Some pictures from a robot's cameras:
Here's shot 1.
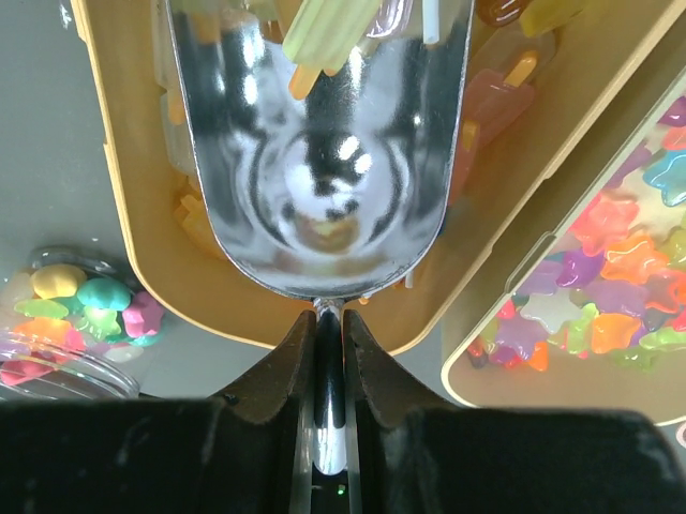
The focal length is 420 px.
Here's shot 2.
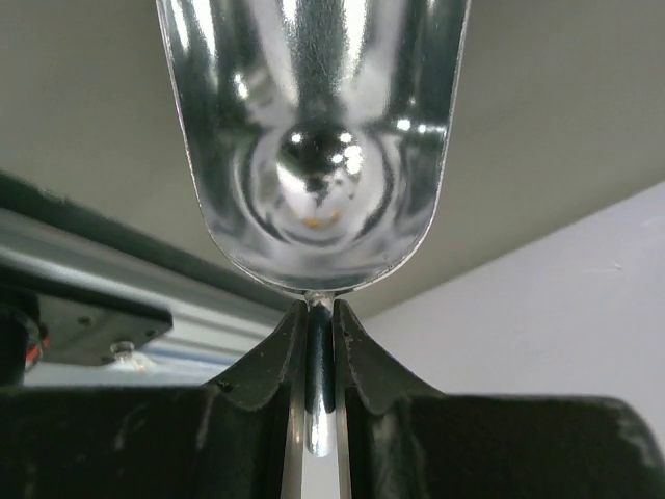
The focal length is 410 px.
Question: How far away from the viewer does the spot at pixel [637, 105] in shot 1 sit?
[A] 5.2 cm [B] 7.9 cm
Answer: B

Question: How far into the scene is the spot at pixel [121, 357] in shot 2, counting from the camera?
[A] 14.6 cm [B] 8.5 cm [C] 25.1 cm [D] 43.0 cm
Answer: C

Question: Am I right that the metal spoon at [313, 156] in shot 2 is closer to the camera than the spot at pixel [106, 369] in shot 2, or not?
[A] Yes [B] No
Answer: A

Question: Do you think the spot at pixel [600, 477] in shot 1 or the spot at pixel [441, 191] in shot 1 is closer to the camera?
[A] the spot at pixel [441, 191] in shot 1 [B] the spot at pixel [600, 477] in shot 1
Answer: B

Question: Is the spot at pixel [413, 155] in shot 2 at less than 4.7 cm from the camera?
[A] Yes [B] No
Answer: B

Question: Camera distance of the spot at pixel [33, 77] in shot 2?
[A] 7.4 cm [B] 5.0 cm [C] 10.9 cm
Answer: C

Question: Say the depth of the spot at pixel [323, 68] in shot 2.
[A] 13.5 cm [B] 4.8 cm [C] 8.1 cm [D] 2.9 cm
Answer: C

